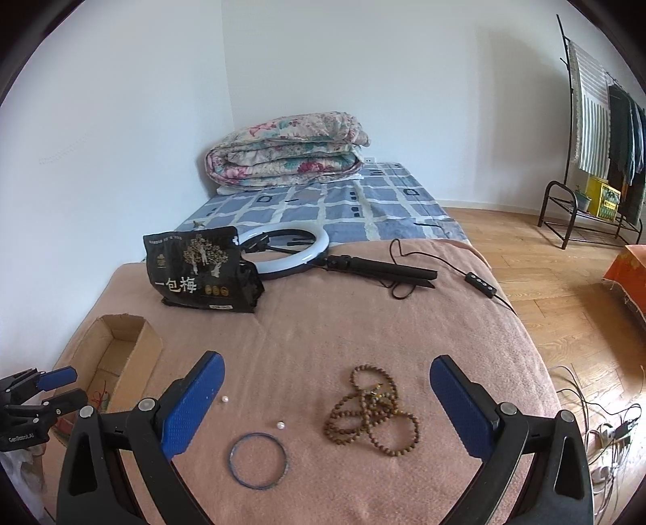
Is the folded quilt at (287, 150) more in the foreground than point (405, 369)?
nope
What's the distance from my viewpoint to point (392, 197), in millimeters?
868 mm
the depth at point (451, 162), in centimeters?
135.3 cm
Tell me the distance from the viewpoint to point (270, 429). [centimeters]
24.9 cm
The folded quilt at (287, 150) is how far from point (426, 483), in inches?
45.5 in
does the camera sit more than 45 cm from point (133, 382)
nope
